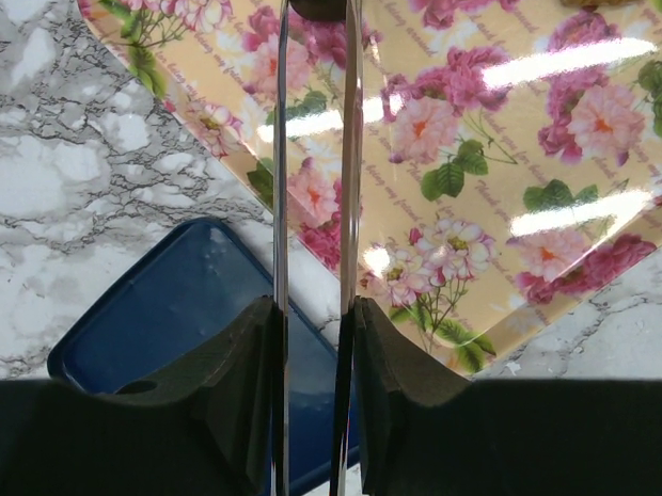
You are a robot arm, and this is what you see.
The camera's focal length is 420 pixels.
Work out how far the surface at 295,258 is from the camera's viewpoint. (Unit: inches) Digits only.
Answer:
9.8
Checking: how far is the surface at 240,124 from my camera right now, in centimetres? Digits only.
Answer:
23.0
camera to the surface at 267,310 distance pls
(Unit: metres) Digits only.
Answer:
0.123
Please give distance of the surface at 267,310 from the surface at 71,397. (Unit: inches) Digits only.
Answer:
3.5
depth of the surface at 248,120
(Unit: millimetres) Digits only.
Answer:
228
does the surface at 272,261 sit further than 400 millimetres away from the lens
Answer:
No.
